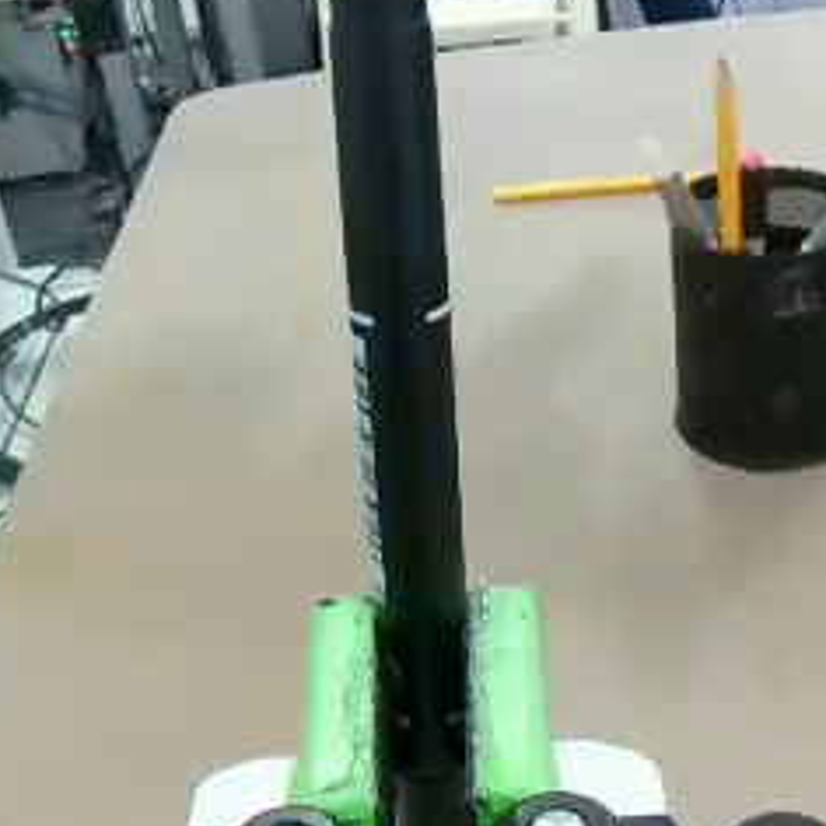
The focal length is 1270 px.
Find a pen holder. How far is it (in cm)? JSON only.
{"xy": [771, 323], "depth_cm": 46.5}
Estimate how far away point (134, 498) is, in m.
0.545
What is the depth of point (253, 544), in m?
0.505
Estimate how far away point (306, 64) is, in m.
2.598
